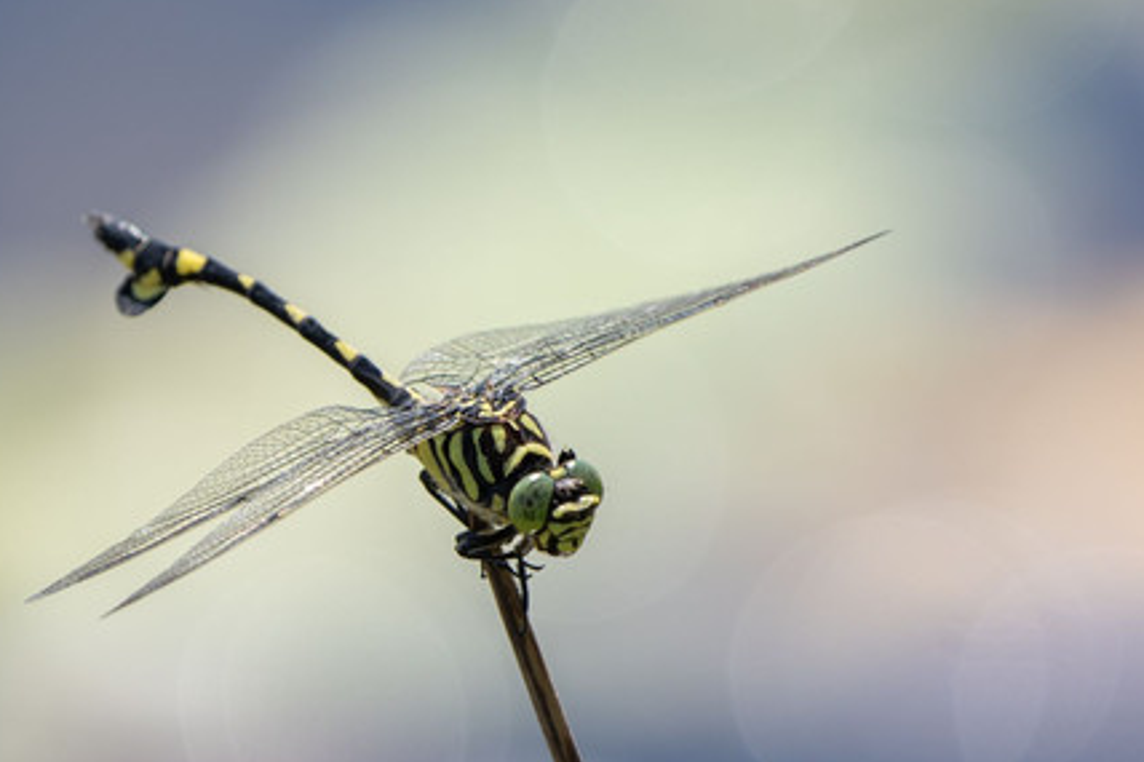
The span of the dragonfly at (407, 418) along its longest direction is 76 mm.
